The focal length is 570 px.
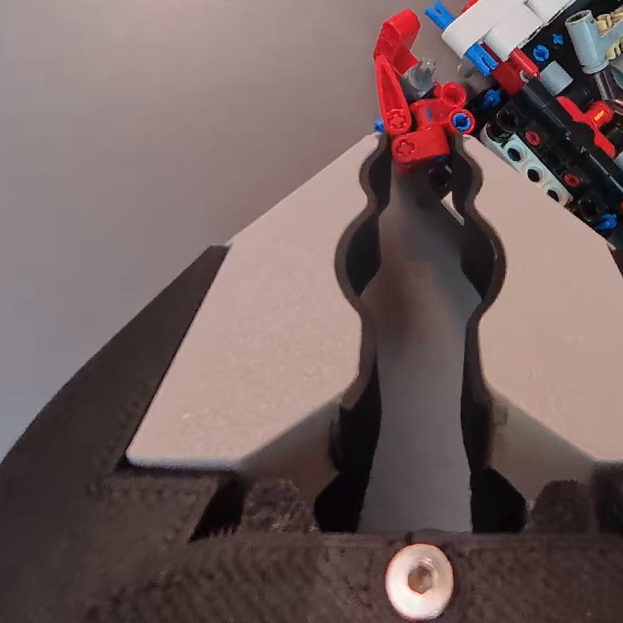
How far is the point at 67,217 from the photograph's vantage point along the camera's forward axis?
156mm

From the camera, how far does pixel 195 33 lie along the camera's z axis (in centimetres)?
16.2

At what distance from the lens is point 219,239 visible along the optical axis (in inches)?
6.21

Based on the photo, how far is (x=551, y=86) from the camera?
13.6 cm

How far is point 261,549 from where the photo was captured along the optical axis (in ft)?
0.197

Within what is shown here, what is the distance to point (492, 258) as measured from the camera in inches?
3.70
